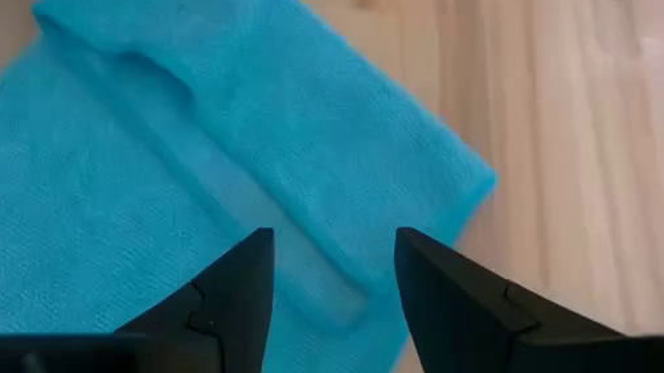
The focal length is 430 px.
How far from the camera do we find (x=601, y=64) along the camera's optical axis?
23.2cm

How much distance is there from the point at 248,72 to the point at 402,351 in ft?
0.432

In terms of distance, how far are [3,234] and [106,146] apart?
5.0cm

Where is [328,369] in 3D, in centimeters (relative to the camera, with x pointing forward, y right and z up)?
(16.6, -0.2, -7.0)

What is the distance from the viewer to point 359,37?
0.204 metres

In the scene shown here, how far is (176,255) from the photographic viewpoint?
16.3cm

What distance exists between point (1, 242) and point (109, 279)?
0.140 ft

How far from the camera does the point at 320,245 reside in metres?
0.171

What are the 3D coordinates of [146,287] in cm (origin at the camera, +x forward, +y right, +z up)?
(15.9, -7.1, -3.8)

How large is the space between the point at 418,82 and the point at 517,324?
159 mm

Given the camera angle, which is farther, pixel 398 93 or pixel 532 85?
pixel 532 85

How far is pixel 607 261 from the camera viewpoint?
0.682 ft

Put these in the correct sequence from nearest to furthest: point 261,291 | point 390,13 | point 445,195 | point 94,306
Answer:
point 261,291, point 94,306, point 445,195, point 390,13

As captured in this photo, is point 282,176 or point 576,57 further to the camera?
point 576,57

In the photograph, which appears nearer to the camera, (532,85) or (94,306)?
(94,306)

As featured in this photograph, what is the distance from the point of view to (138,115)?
6.74 inches

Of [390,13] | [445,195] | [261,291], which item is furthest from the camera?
[390,13]

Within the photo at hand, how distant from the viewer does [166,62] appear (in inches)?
6.72

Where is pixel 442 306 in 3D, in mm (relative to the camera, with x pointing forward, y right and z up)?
(84, 21, -23)

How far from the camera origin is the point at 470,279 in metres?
0.079

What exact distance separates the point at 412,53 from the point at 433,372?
15.8 cm

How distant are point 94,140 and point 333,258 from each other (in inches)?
4.24

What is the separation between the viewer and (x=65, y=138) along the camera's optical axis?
0.541 feet
